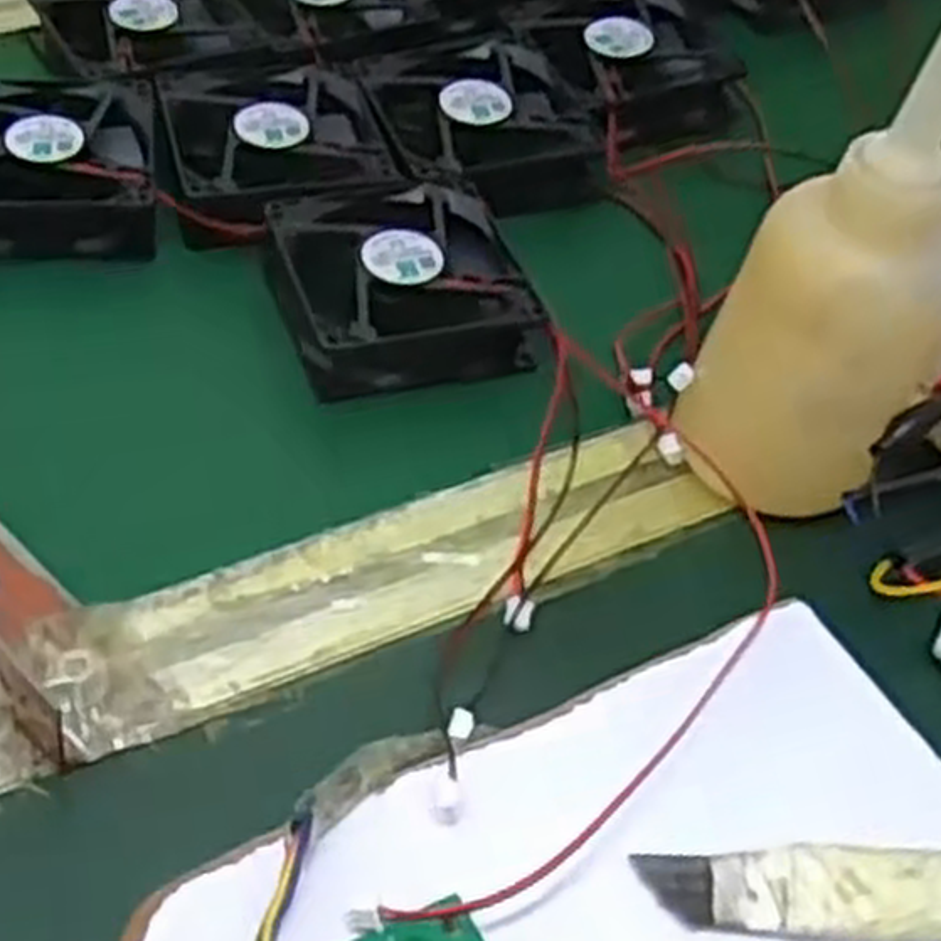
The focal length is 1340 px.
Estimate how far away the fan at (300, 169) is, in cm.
51.8
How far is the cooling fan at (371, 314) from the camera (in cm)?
47.1
